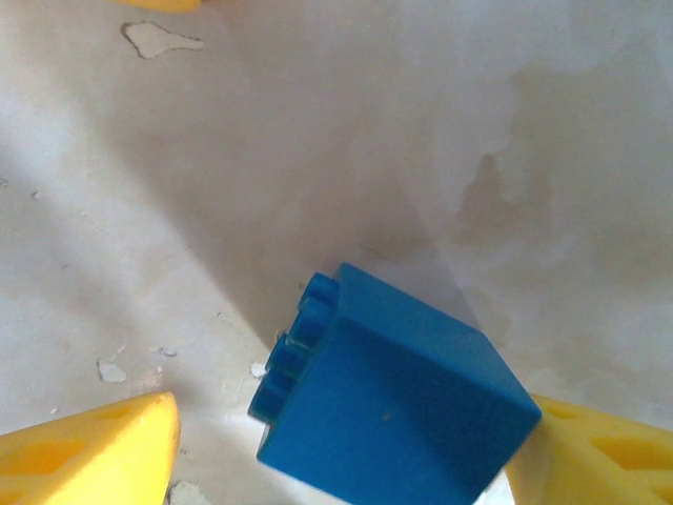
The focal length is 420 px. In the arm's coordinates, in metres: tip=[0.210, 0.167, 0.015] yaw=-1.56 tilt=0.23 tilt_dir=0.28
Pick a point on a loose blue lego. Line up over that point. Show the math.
Loose blue lego: pixel (395, 405)
Going straight down, the gripper lands at: (339, 413)
Gap right in the image ≈ 0.011 m
Gap up in the image ≈ 0.016 m
Image right, in the arm's axes = (cos(yaw), sin(yaw)) = (cos(-1.56), sin(-1.56)) = (0.011, -1.000)
Image up, in the arm's axes = (-sin(yaw), cos(yaw)) = (1.000, 0.011)
Move = gap right × image right + gap up × image up = 0.011 × (0.011, -1.000) + 0.016 × (1.000, 0.011) = (0.016, -0.011) m
New position = tip + move = (0.210, 0.167) + (0.016, -0.011) = (0.226, 0.156) m
Distance to move = √(0.016² + (-0.011)²) = 0.019 m
Lined up to begin with (within 0.02 m)? 0.019 < 0.02, so yes
